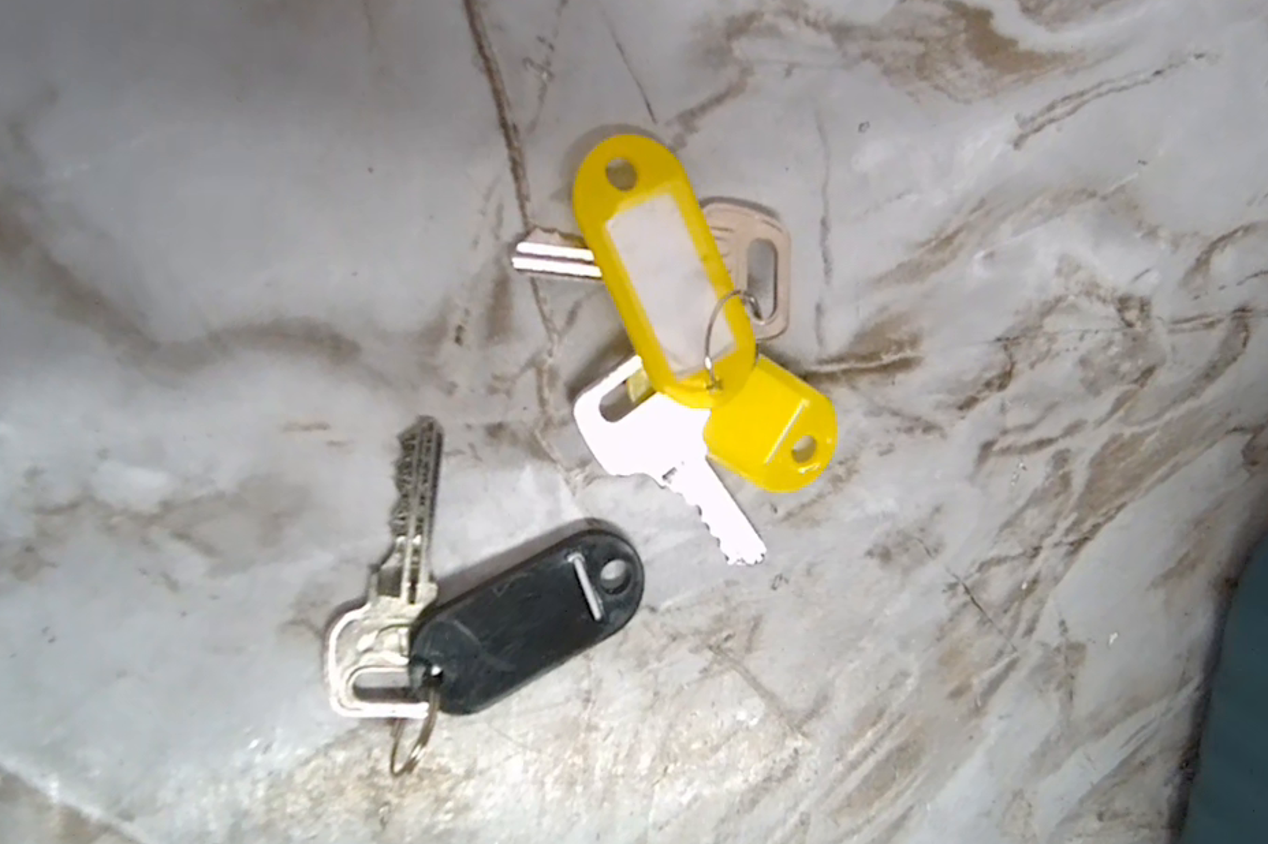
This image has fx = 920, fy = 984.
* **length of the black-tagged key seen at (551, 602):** 4.5 cm
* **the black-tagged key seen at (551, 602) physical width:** 2.1 cm
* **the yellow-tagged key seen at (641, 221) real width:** 2.1 cm
